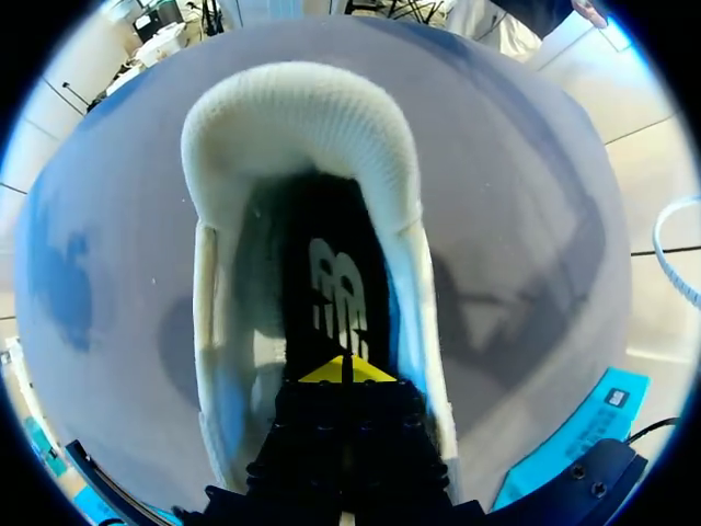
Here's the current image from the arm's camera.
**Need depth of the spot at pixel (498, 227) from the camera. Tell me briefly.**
The spot at pixel (498, 227) lies at roughly 164 mm from the camera.

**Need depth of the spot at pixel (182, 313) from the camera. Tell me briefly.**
The spot at pixel (182, 313) lies at roughly 131 mm from the camera.

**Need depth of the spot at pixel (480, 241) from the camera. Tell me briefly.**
The spot at pixel (480, 241) lies at roughly 161 mm from the camera.

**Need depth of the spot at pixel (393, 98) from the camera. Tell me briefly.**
The spot at pixel (393, 98) lies at roughly 157 mm from the camera.

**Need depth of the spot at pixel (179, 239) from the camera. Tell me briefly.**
The spot at pixel (179, 239) lies at roughly 133 mm from the camera.

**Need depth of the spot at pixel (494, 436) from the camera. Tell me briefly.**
The spot at pixel (494, 436) lies at roughly 160 mm from the camera.

